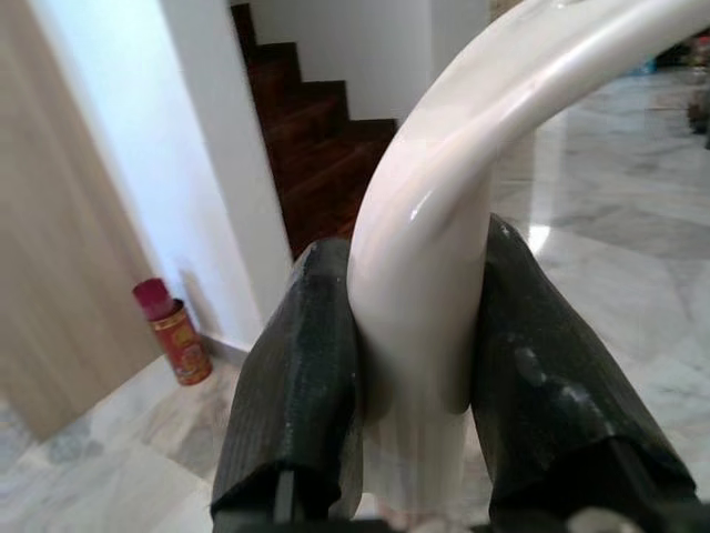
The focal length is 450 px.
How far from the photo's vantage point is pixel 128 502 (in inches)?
36.16

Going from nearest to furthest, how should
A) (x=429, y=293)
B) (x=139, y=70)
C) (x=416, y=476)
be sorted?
(x=429, y=293) < (x=416, y=476) < (x=139, y=70)

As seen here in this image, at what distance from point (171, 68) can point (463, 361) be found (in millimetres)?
887

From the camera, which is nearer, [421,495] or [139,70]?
[421,495]

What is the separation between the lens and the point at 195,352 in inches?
46.14

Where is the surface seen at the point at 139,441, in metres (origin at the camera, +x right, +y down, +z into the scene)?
(-0.514, 0.432, 1.057)

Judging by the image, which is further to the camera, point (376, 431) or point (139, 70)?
point (139, 70)

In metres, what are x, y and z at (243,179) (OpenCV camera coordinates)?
(-0.233, -0.164, 0.927)

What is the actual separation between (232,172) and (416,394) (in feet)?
2.93

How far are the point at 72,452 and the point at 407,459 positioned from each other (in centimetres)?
126.5

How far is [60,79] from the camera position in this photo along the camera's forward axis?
3.215 feet

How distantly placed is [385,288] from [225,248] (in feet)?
3.12

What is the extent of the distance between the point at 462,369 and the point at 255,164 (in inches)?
36.48

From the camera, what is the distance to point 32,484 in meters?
1.00

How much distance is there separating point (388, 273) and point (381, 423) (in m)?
0.03

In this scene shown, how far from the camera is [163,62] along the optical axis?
80.7 cm

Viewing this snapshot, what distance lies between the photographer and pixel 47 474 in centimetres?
101.6

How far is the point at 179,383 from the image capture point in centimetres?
121.2

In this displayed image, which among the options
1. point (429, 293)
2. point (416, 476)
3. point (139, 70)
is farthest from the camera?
point (139, 70)

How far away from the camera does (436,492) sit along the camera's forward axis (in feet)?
0.30

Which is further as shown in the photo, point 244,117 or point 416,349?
point 244,117

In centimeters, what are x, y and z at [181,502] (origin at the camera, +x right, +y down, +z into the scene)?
(-35.3, 49.1, 90.0)

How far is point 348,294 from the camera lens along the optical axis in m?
0.07
